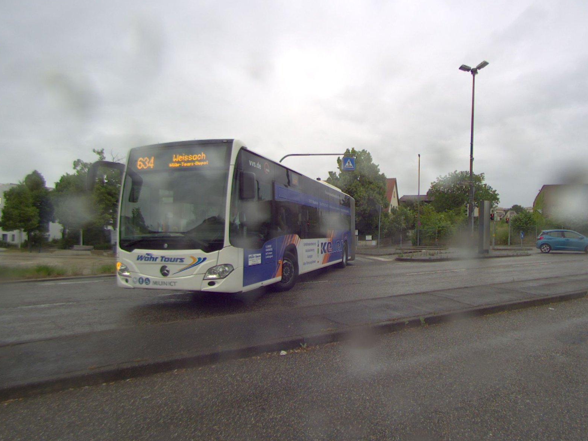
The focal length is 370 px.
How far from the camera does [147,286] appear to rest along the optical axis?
6.63 metres

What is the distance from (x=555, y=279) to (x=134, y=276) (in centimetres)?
962

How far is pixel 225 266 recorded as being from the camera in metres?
6.60

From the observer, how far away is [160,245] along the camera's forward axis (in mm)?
6740

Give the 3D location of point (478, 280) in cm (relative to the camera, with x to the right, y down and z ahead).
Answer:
(492, 155, 947)

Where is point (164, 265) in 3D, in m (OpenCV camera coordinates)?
(-2.30, 0.77, 6.78)

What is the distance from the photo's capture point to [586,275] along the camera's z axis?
9402 mm

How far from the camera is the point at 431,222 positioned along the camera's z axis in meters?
46.8

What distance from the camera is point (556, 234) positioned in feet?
73.9

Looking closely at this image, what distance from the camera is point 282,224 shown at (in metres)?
8.05

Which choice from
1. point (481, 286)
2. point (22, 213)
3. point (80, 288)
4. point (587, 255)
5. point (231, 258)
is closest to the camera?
point (231, 258)

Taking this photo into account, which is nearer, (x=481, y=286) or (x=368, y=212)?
(x=481, y=286)

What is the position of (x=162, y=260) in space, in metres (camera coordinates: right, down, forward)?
(-2.34, 0.69, 6.78)

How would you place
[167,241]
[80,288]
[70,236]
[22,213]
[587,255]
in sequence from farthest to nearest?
[70,236], [22,213], [587,255], [80,288], [167,241]

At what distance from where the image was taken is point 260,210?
672 centimetres

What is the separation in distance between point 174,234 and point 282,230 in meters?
2.16

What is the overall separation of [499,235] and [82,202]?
42437mm

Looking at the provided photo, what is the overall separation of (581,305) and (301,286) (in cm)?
578

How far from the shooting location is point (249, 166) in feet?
22.1

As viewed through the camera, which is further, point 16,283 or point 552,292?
point 16,283

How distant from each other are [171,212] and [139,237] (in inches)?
32.0

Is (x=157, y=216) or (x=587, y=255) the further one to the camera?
(x=587, y=255)

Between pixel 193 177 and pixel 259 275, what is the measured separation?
2157mm
